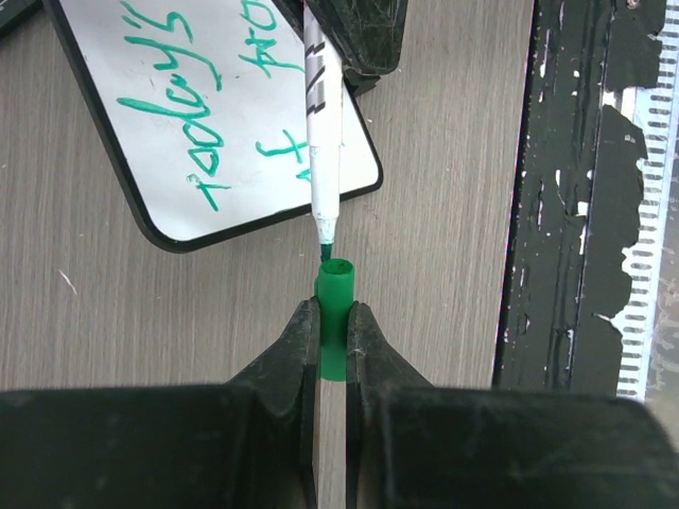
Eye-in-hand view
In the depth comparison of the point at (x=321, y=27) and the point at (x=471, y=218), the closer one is the point at (x=321, y=27).
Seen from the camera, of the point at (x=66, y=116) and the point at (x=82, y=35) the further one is the point at (x=66, y=116).
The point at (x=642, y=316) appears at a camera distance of 39cm.
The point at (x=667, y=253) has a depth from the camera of 39cm.
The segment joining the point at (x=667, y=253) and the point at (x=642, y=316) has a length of 6cm.
